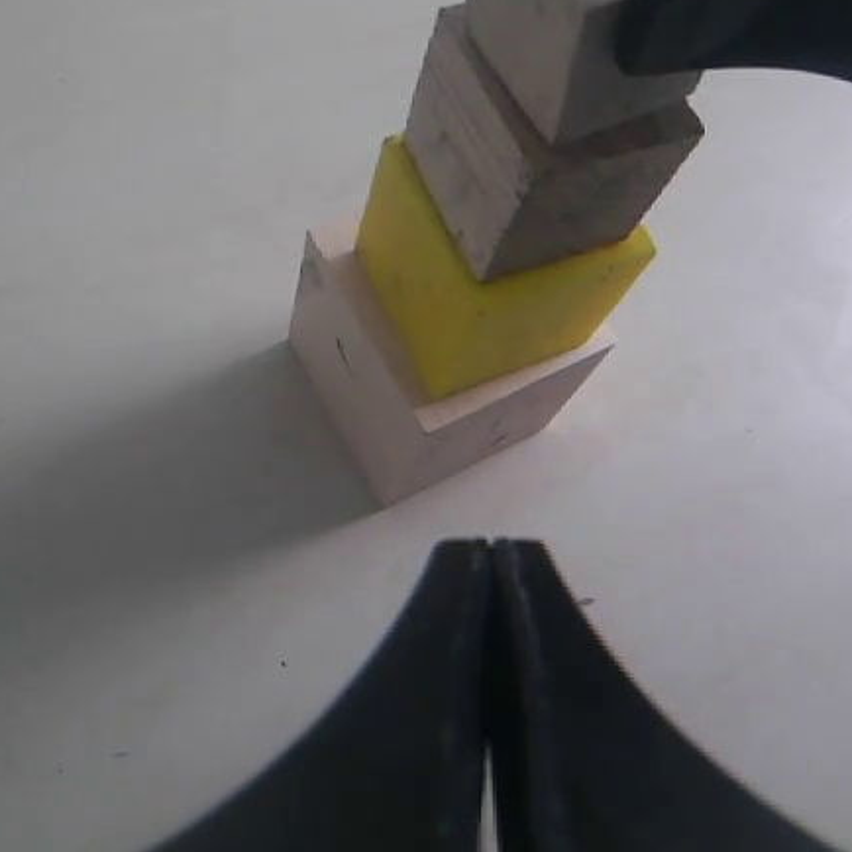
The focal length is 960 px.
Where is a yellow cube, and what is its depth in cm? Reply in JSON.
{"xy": [468, 330], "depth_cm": 26.2}
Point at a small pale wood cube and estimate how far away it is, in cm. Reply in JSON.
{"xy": [525, 203], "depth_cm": 22.3}
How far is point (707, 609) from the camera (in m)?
0.378
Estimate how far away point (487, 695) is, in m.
0.101
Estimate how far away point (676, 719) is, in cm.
35.5
